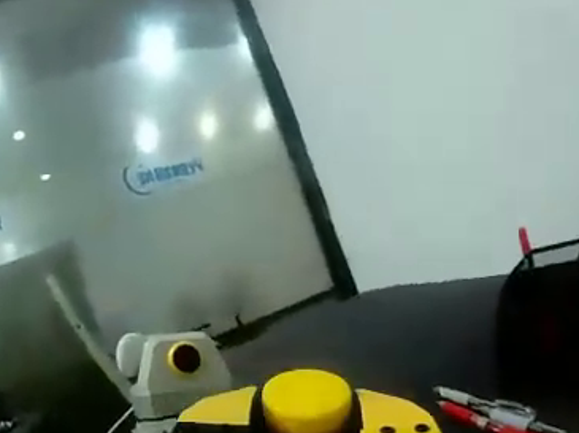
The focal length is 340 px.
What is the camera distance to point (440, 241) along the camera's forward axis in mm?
708

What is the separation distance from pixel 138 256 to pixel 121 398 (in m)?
0.401

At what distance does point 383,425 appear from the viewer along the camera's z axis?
0.249ft

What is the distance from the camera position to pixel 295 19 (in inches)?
36.87

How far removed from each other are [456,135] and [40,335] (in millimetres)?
1118

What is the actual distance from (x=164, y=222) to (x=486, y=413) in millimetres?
866

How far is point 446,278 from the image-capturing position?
28.00 inches

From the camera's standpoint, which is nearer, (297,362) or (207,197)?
(297,362)

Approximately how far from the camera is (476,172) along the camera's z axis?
0.585 m

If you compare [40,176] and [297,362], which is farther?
[40,176]

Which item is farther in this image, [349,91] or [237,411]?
[349,91]

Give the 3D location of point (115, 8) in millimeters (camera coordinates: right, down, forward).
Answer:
(-661, -781, 952)

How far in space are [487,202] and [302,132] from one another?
2.131 feet

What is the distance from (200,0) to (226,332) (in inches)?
47.85

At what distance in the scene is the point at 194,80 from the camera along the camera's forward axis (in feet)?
3.344

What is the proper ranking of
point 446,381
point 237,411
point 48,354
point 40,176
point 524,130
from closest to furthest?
point 237,411
point 446,381
point 524,130
point 48,354
point 40,176

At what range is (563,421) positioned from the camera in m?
0.147

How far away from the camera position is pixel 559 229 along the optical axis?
1.480 feet

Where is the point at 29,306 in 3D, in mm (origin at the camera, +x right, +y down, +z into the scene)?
(-710, 227, 682)

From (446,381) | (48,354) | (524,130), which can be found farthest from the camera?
(48,354)

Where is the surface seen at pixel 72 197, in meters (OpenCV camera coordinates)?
(-0.608, -0.062, 0.796)

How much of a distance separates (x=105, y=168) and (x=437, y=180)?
2.832 feet

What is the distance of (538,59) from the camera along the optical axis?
40.5cm
